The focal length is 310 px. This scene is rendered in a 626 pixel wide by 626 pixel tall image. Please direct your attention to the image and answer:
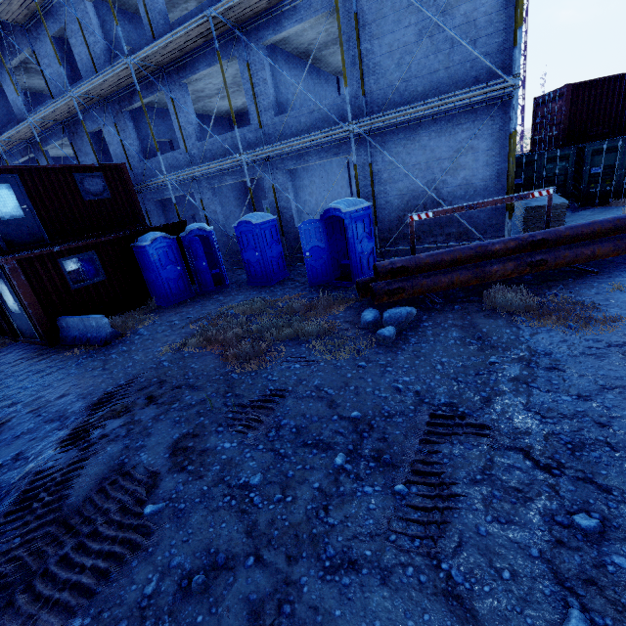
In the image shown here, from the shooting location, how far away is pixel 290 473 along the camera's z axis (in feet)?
11.7

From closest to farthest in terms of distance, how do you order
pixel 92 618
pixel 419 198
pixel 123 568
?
pixel 92 618
pixel 123 568
pixel 419 198

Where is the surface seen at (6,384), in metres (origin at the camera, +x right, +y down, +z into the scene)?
(-6.99, 1.64, 7.14)

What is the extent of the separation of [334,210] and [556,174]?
12.0 m

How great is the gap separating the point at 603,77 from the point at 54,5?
24601 millimetres

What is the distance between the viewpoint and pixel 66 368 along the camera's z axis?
7.42m

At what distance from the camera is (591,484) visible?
2850 mm

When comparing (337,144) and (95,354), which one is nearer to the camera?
(95,354)

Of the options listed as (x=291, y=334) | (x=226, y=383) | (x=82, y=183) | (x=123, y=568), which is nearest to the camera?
(x=123, y=568)

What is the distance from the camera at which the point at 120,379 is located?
6402 millimetres

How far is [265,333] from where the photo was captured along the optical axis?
6.94m

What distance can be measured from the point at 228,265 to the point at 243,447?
12.6 meters

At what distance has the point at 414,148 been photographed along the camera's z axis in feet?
32.7

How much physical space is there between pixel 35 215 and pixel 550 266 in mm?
15322

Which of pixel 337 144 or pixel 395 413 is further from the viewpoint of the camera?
pixel 337 144

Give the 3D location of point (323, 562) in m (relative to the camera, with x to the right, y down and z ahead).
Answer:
(0.09, 2.11, 2.64)

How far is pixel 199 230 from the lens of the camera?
36.1 feet

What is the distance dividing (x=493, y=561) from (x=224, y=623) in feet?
7.01

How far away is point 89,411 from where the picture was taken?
555 centimetres

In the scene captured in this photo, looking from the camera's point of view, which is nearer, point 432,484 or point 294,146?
point 432,484

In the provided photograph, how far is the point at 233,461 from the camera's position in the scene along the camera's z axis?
12.7 ft

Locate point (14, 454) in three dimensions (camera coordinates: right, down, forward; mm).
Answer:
(-4703, 2224, 4926)

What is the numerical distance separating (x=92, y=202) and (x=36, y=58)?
10.1m
